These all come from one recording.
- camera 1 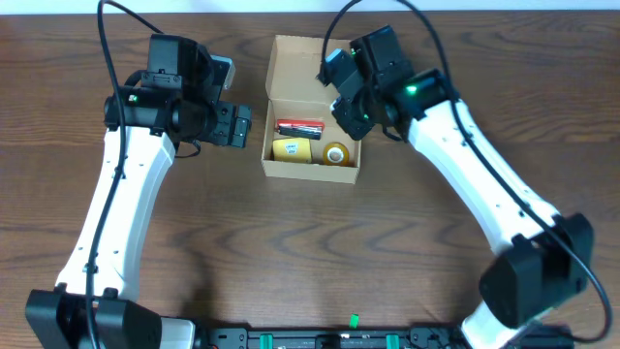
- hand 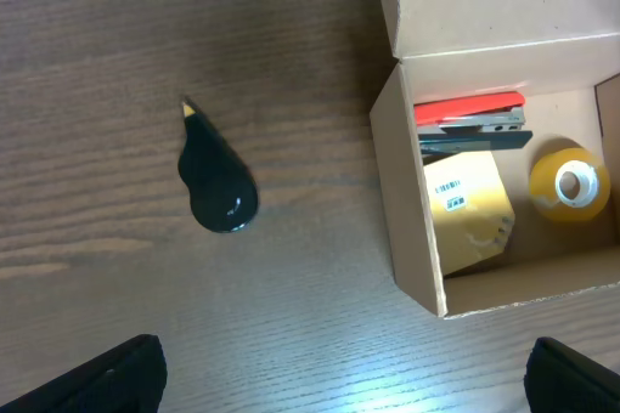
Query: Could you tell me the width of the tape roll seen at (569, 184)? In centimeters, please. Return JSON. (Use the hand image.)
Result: {"value_cm": 5.9}
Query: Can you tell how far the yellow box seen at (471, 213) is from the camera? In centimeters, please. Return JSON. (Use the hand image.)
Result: {"value_cm": 29.0}
